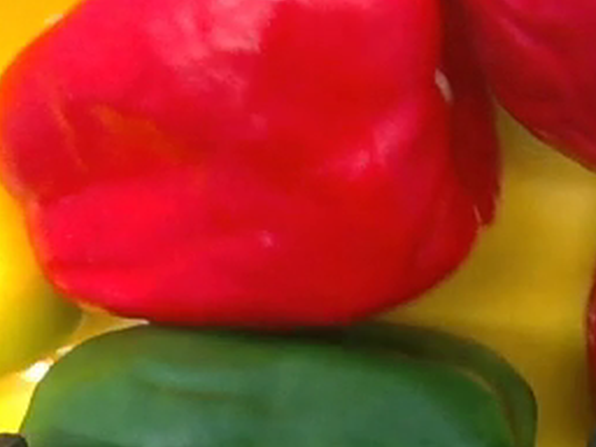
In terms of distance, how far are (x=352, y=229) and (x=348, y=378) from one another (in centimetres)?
2.3

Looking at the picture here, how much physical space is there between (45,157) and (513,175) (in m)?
0.091

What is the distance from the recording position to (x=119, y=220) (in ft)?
0.504

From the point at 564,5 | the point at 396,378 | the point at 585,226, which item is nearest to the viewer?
the point at 564,5

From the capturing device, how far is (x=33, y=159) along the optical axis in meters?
0.162

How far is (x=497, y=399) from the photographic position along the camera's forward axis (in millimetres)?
144

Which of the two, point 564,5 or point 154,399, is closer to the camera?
point 564,5

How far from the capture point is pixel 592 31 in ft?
0.379

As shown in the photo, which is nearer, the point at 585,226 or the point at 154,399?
the point at 154,399

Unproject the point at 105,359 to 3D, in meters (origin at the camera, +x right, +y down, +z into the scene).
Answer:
(-0.032, 0.023, 0.153)

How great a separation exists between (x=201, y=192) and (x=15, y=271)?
0.055 metres

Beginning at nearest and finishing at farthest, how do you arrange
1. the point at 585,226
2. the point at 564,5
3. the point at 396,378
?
1. the point at 564,5
2. the point at 396,378
3. the point at 585,226

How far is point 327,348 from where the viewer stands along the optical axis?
5.74 inches

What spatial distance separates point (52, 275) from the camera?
169 millimetres

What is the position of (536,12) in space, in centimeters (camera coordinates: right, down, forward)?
(3.1, -2.7, 12.0)

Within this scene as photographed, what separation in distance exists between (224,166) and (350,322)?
0.032 meters

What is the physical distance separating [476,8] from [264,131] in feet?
0.112

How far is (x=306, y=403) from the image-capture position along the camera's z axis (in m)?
0.138

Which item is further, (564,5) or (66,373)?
(66,373)

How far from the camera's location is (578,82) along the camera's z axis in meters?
0.122

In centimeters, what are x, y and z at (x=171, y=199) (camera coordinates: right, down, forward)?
(-2.0, -0.4, 14.6)

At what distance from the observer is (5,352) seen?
184 millimetres

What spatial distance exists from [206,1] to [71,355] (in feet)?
0.215
